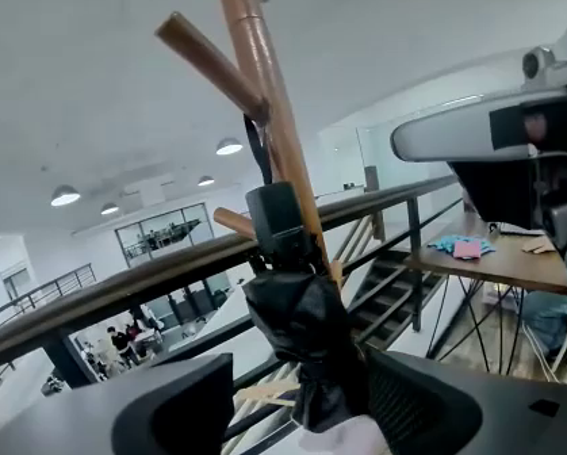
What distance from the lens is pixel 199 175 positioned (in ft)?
19.924

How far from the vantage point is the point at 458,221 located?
1048 mm

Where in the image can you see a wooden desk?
(502, 262)

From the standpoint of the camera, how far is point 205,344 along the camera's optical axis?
0.455 meters

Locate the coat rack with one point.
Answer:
[260,56]

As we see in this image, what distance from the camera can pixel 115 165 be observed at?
4.151 metres

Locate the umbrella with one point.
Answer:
(309, 325)

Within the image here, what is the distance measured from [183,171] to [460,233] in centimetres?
623.4

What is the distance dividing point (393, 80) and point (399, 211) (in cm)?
228.4

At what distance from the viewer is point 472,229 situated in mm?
846

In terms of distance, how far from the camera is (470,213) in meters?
1.172

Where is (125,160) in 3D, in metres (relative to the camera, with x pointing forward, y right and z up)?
(4.144, -3.678, 1.641)

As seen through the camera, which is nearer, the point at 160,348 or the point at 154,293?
the point at 154,293

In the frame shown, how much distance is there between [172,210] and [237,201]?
7.358 feet

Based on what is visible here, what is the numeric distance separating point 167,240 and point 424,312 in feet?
23.266

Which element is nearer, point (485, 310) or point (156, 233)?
point (485, 310)

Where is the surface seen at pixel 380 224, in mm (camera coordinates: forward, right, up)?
(2824, 1426, 73)

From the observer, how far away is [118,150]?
3.728m

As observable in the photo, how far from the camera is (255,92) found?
136 millimetres
